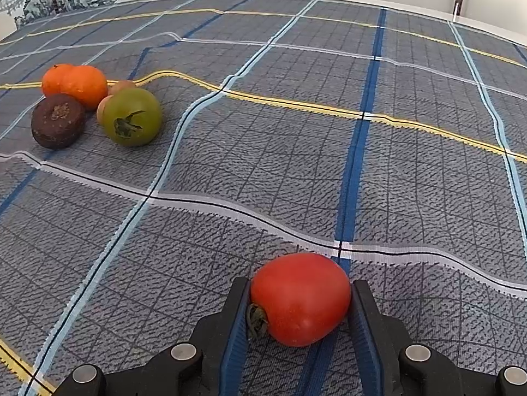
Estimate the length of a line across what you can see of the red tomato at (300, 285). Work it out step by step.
Physical size ≈ 3.3 cm
Edge pixels: (294, 347), (304, 252)
Size in pixels = √((304 − 294)² + (347 − 252)²) = 96 px
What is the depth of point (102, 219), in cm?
15.5
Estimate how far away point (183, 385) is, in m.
0.068
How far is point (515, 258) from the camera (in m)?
0.143
